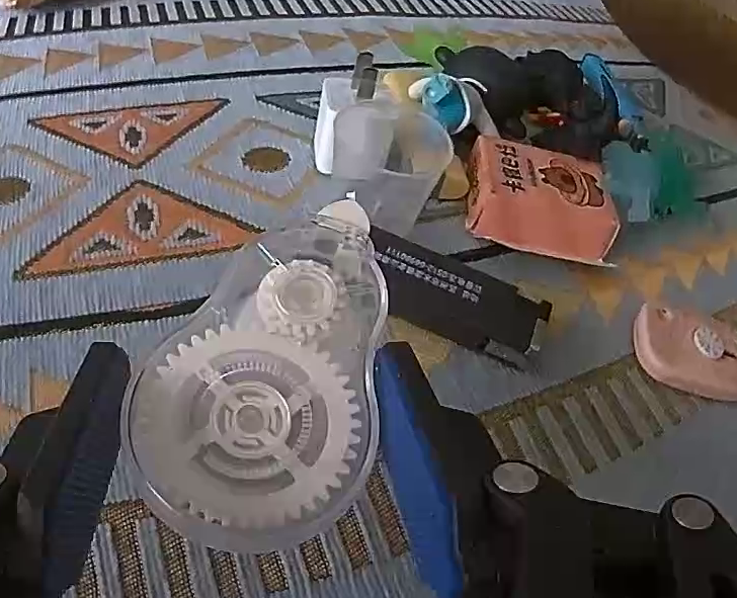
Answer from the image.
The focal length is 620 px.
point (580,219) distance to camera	22 centimeters
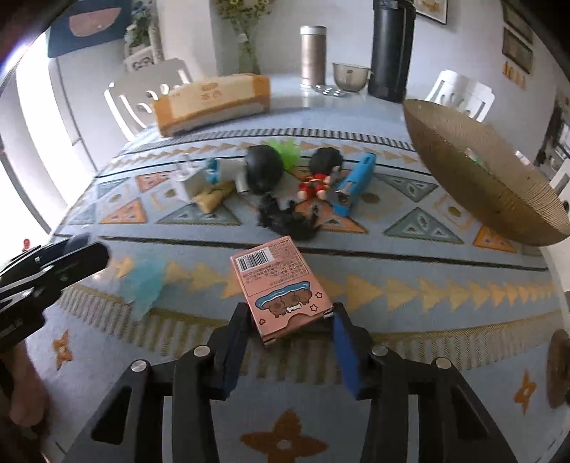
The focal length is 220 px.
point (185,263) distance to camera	15 centimeters
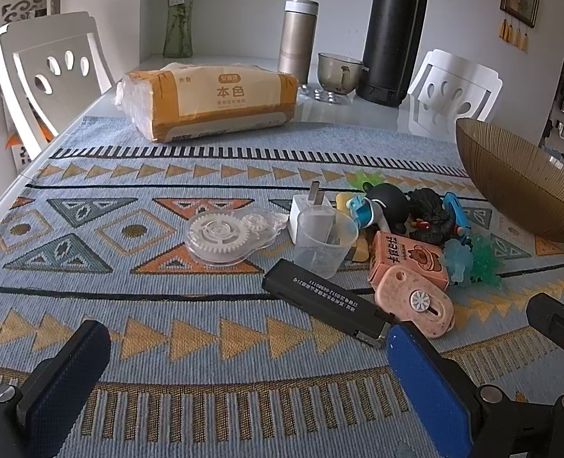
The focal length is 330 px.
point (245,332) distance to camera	18 centimeters
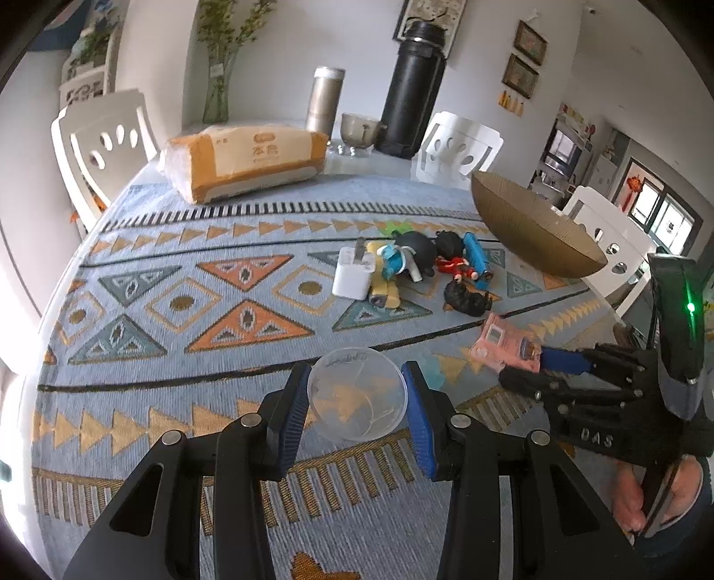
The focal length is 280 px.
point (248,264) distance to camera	21 centimeters
